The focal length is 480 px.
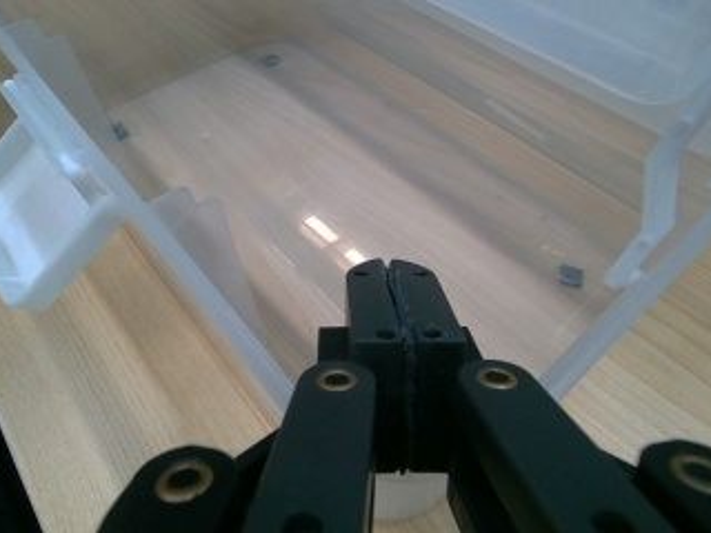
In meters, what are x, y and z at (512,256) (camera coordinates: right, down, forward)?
(0.078, -0.005, 0.242)

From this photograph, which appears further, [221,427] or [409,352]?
[221,427]

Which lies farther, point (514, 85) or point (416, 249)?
point (514, 85)

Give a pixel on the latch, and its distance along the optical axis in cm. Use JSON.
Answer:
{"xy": [32, 229], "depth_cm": 16.5}

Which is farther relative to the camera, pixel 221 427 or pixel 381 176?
pixel 381 176

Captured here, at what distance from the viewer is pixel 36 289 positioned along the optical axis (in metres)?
0.15

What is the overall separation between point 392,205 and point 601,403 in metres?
0.14

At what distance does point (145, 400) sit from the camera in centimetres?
19.9

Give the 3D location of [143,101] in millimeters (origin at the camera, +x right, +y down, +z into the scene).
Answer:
(-142, -111, 320)

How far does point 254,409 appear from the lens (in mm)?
196

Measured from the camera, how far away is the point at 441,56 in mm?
348

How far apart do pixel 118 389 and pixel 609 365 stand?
20.9cm

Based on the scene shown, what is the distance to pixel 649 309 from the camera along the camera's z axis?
0.22m

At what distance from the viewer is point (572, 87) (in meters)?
0.33

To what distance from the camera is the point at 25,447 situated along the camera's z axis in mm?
187

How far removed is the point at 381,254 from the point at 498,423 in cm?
18.4

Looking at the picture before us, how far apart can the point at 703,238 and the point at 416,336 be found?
0.23m

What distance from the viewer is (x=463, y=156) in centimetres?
28.6
